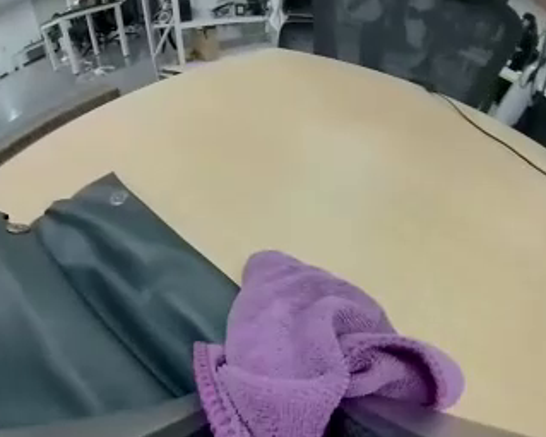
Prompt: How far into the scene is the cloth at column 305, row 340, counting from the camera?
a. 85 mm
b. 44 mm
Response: a.

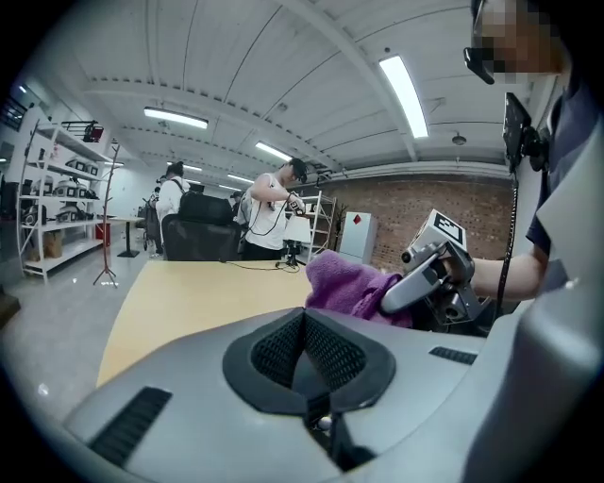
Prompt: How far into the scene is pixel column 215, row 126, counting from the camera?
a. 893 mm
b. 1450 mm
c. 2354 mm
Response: c.

